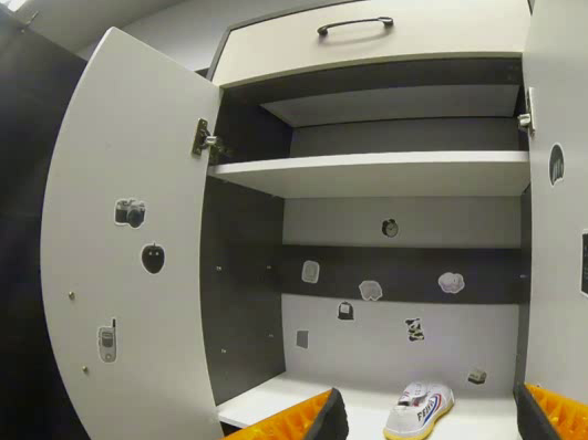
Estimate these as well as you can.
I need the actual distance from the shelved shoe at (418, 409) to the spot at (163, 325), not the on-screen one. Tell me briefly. 394 millimetres
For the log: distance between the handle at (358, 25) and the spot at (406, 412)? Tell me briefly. Somewhere around 658 millimetres.
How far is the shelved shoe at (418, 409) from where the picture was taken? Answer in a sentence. The depth is 434 millimetres.
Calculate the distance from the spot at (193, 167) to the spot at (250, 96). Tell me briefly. 180 millimetres
